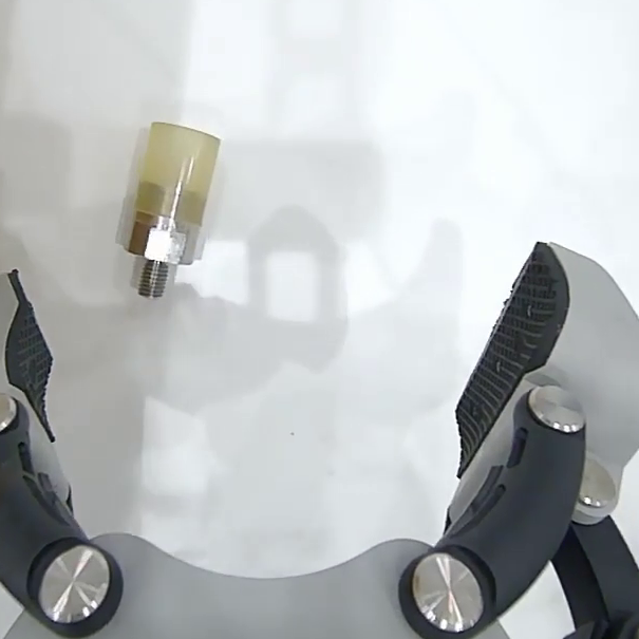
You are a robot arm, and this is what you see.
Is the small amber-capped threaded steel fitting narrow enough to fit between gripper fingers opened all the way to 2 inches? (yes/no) yes
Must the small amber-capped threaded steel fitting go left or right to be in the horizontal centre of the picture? right
